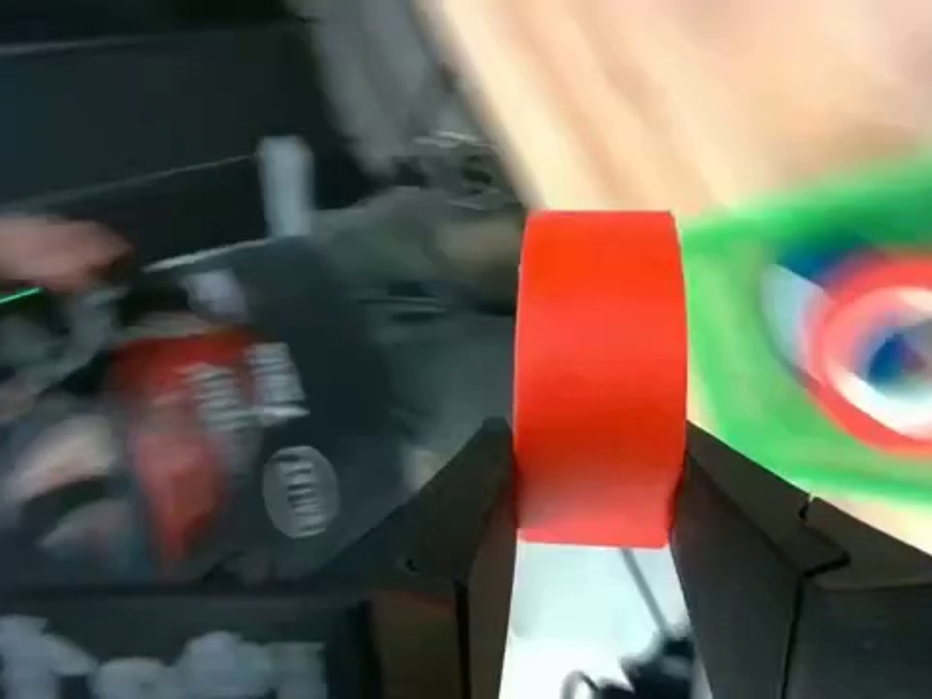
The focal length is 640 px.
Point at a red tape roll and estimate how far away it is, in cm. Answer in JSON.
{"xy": [602, 292], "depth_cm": 9.2}
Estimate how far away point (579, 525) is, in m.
0.096
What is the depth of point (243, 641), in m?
0.035
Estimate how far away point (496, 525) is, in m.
0.075
